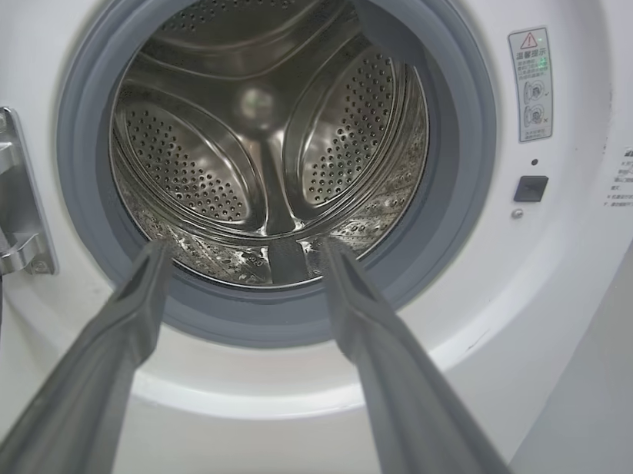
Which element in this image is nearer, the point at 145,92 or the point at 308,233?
the point at 145,92

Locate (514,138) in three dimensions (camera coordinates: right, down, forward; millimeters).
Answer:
(151, -76, 316)

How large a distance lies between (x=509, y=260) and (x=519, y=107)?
138 millimetres

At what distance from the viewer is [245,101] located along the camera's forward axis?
62.9cm

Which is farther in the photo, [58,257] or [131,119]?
[131,119]

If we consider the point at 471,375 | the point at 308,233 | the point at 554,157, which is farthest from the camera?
the point at 308,233

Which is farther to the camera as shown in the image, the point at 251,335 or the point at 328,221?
the point at 328,221

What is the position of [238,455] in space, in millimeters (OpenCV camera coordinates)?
(-90, 255, 433)

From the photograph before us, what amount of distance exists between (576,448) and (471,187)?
607mm

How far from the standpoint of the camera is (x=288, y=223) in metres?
0.764

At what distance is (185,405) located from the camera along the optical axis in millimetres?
382

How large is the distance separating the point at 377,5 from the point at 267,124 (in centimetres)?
40.4

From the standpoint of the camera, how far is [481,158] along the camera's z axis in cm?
31.6

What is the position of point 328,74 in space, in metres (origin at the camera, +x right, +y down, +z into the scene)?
(0.018, -0.273, 0.639)

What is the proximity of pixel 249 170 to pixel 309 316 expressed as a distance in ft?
1.271

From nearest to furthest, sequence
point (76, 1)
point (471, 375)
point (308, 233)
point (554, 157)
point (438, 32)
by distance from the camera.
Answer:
point (76, 1) → point (438, 32) → point (554, 157) → point (471, 375) → point (308, 233)

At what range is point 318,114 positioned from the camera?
67.0 centimetres

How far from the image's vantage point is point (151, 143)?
0.635m

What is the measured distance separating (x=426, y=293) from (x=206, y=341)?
21.9 cm

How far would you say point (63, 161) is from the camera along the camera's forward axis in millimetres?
259

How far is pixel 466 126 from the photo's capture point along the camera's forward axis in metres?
0.302

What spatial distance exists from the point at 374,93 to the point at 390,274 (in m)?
0.413

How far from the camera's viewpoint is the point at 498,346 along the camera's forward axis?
0.397 m
